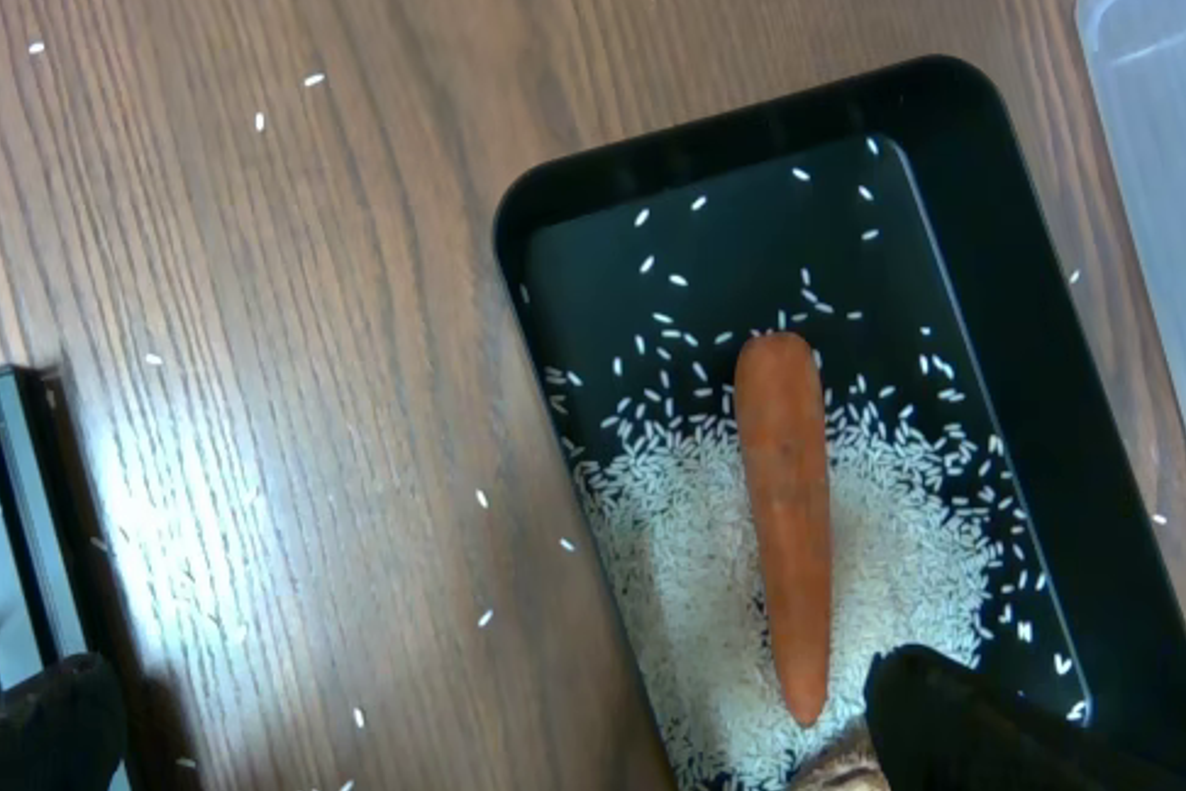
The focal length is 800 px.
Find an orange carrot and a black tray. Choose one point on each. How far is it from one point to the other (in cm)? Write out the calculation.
Orange carrot: pixel (784, 521), depth ≈ 26.0 cm
Black tray: pixel (542, 240), depth ≈ 27.9 cm
Gap across the image ≈ 12.4 cm
Depth gap = 27.9 - 26.0 = 1.9 cm
Straight-line distance = √(gap across the image² + depth gap²) = √(12.4² + 1.9²) = 12.5 cm
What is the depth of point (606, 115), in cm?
28.7
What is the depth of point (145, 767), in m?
0.25
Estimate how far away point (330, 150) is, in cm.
27.4
